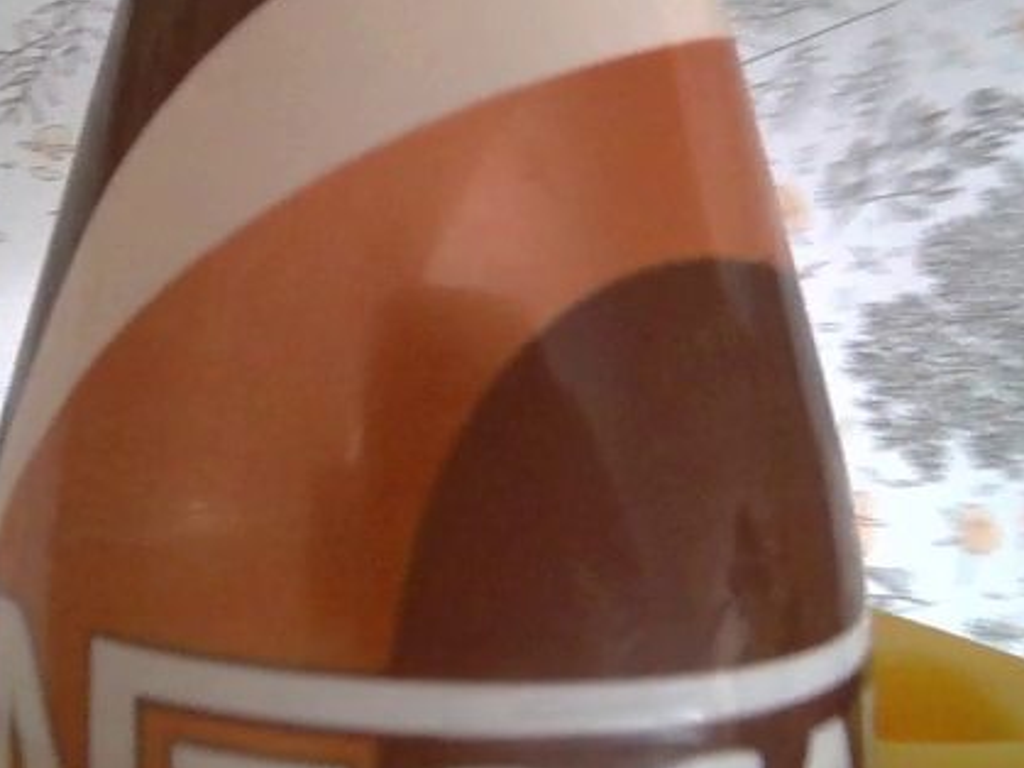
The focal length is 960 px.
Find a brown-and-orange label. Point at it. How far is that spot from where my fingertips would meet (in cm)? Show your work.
Where the fingertips would meet: at (390, 614), depth ≈ 9.4 cm
Brown-and-orange label: at (411, 412), depth ≈ 5.4 cm
Forward = object depth - fingertip depth = 5.4 - 9.4 = -4.0 cm
Right of the fingertips ≈ 0.0 cm
Down from the fingertips ≈ -2.6 cm
Distance = √(forward² + right² + down²) = √((-4.0)² + 0.0² + (-2.6)²) = 4.8 cm
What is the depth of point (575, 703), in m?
0.050
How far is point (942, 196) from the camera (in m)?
0.329
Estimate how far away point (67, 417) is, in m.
0.060
